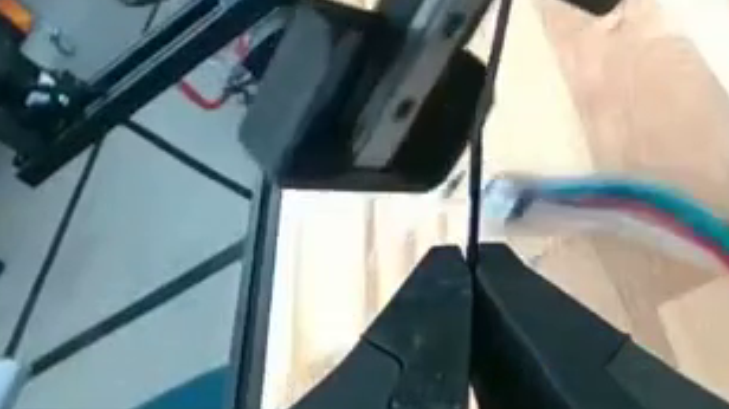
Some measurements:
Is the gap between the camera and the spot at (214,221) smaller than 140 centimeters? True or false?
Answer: False.
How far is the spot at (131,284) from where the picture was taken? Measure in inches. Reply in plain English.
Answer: From where the picture was taken, the spot at (131,284) is about 85.4 inches away.
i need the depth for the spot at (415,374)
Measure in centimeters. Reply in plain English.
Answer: The spot at (415,374) is at a depth of 6.8 centimeters.
